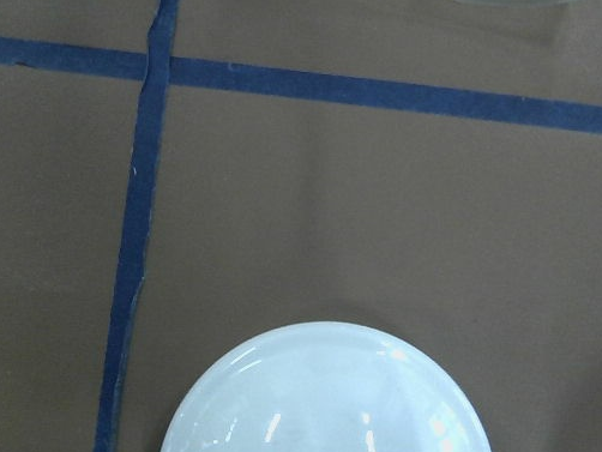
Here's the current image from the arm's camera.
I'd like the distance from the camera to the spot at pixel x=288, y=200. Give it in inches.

7.4

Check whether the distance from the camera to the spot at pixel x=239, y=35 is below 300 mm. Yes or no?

Yes.

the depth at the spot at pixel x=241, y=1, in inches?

7.7

